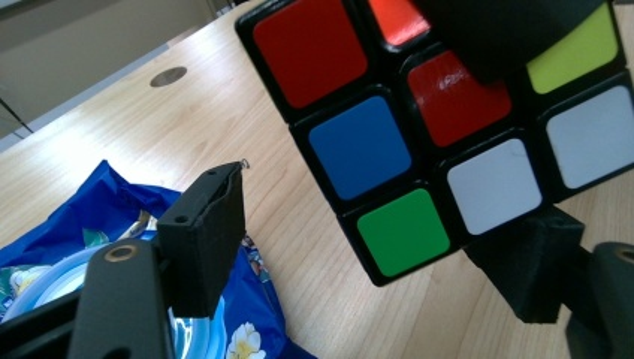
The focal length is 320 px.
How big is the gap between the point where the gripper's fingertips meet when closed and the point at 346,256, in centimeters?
7.3

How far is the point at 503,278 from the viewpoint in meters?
0.080

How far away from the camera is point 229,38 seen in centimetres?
46.1

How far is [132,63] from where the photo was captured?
147.9 centimetres

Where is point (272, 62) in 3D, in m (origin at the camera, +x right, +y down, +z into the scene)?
(-0.009, -0.024, 0.067)

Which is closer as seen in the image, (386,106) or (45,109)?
(386,106)

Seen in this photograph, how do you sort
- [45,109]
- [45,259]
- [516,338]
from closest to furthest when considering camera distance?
[516,338]
[45,259]
[45,109]

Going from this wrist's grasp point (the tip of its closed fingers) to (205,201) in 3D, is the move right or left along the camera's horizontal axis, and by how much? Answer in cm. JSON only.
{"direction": "left", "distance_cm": 3.8}

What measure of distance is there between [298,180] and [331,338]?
10.8 cm

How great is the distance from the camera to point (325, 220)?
197 millimetres

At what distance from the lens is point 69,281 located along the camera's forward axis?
16.3cm

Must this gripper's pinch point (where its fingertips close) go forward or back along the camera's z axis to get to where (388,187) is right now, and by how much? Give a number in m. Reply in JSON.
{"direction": "back", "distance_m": 0.035}

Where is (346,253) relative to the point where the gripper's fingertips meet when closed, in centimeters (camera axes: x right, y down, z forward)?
(0.6, 3.4, 6.5)

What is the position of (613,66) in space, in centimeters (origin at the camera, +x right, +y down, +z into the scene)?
(6.4, -2.4, 6.9)

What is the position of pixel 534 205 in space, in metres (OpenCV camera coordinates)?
(0.047, 0.006, 0.068)

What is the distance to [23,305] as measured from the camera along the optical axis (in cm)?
15.3

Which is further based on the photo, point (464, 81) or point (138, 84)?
point (138, 84)

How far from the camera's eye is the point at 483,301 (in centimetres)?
14.5

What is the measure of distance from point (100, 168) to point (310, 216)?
5.64 inches

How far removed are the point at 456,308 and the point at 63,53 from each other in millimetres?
1627

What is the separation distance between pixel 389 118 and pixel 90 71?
5.444ft

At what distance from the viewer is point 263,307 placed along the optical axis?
0.412 ft

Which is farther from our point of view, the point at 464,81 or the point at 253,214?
the point at 253,214

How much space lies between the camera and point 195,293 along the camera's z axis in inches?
2.91

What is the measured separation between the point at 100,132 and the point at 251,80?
0.170m

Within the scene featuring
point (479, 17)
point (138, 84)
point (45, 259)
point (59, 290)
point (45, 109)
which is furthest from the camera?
point (45, 109)

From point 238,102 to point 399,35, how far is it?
27.6 cm
